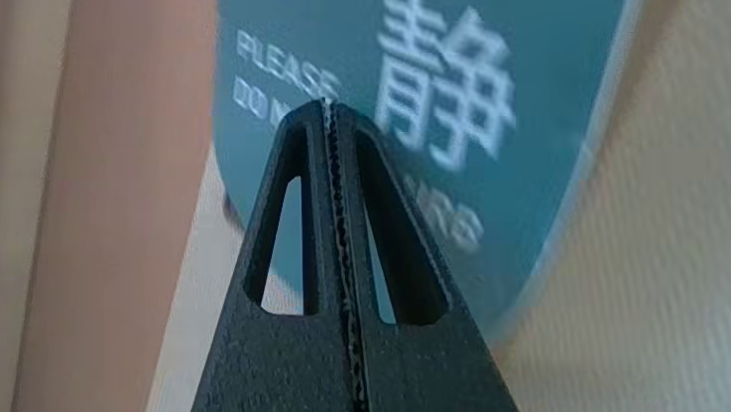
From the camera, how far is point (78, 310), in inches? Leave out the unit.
18.9

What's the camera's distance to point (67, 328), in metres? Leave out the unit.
0.499

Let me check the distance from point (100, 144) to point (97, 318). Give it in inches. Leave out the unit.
5.0

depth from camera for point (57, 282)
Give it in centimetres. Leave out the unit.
51.0

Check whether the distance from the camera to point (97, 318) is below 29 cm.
nope

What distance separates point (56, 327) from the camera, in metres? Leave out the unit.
0.518

